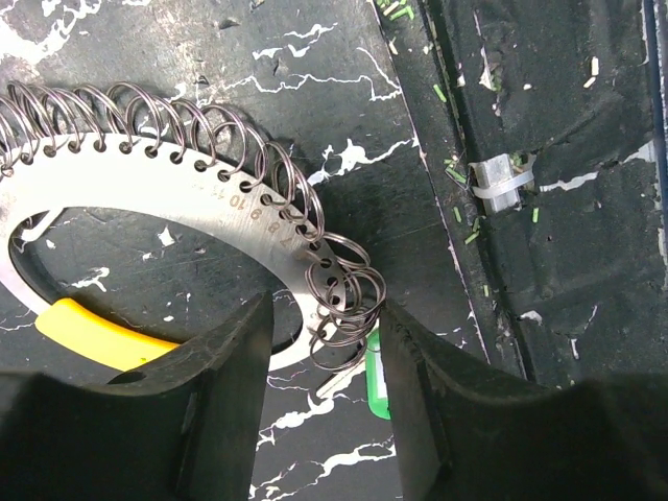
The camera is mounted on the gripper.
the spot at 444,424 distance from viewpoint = 63 mm
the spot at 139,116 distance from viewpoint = 134 mm
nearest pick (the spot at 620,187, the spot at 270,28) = the spot at 270,28
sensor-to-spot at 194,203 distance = 140 mm
